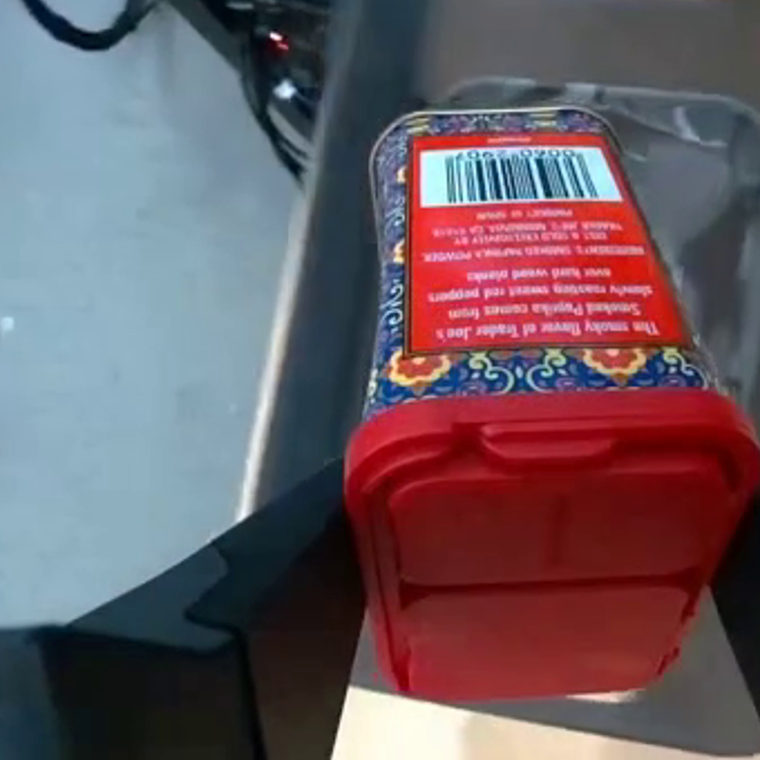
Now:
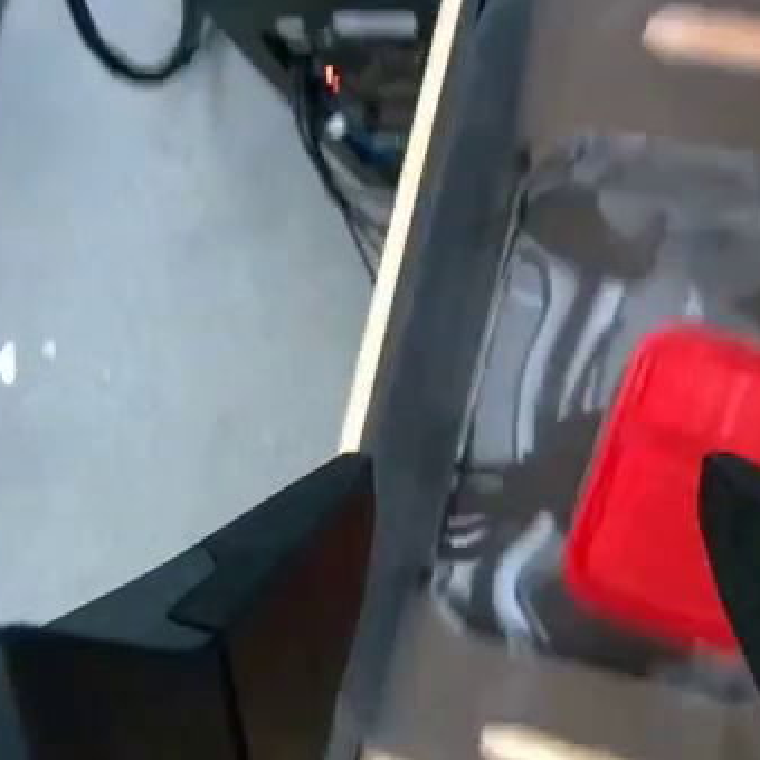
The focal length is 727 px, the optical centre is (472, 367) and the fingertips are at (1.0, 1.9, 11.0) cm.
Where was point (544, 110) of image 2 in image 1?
[444, 53]
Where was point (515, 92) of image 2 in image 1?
[414, 37]
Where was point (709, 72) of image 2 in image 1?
[587, 3]
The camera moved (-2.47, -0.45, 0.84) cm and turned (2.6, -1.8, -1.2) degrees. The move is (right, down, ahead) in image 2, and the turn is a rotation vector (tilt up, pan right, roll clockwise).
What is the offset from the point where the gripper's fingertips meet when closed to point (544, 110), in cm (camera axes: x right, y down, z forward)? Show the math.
Match in image 1: (444, 53)
Lens distortion: small
With the camera's turn undone = (444, 53) rotated by (-2.6, 1.8, 1.2) degrees = (473, 91)
Disparity in x = 473 - 544 = -71 px
Pixels from centre = 473 - 472 = 1 px
Depth = (focal length · move right - pixels from centre · move ahead) / disparity = (727 · (-2.47) - 1 · 0.84) / (-71) = (-1795.69 - 0.84) / (-71) = -1796.53 / (-71) = 25.3 cm
Right of the camera = (x - centre x) · depth / focal length = (544 - 472) · 25.3 / 727 = 2.5 cm
Down from the camera = (y - centre y) · depth / focal length = (110 - 367) · 25.3 / 727 = -8.9 cm
Offset = (right, down, depth) - fingertips = (2.5, -8.9, 25.3) - (1.0, 1.9, 11.0) = (1.5, -10.8, 14.3) cm
Is that point where the fingertips would close? no
